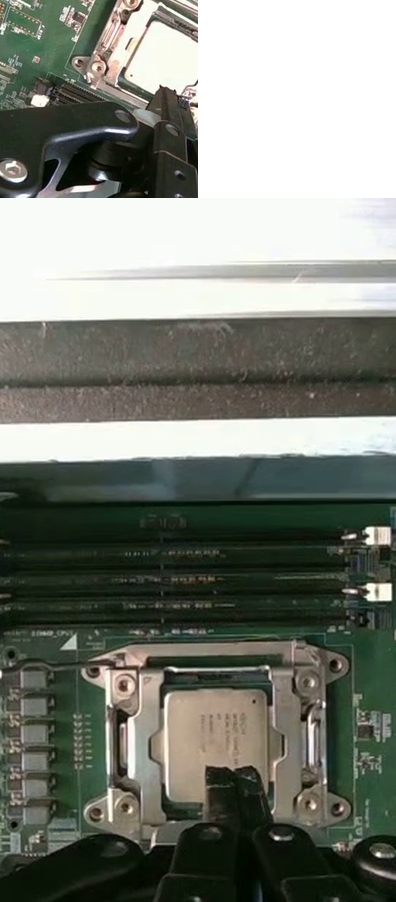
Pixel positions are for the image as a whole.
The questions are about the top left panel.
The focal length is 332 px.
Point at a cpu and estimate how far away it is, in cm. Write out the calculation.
Pixel: (174, 56)
Endpoints: (147, 91), (184, 33)
Apparent span = sqrt((184 - 147)^2 + (91 - 33)^2) = 69 px
True span ≈ 4.3 cm
Distance from the camera = focal length * true span / apparent span = 332 * 4.3 / 69 = 20.7 cm
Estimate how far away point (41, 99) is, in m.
0.210
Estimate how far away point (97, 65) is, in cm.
21.0
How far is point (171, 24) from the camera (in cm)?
19.8
